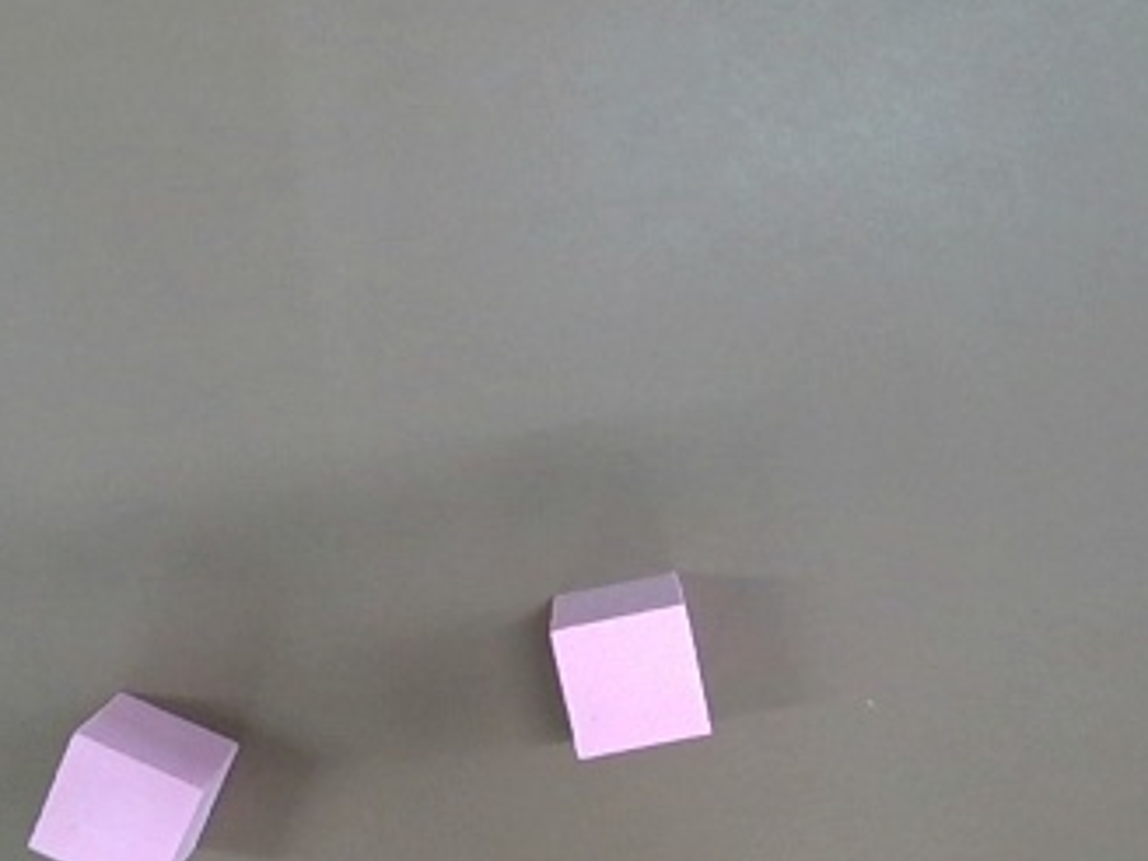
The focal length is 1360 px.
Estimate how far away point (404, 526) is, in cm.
64.2
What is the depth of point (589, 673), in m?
0.59
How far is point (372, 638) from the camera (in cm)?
65.1
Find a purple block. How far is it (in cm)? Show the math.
Pixel: (138, 775)
Edges: (60, 763), (201, 825)
Size in the image = √((201 - 60)² + (825 - 763)²) = 154 px
Physical size ≈ 6.8 cm
Depth = focal length × physical size / size in the image = 1360 × 6.8 / 154 = 60.1 cm
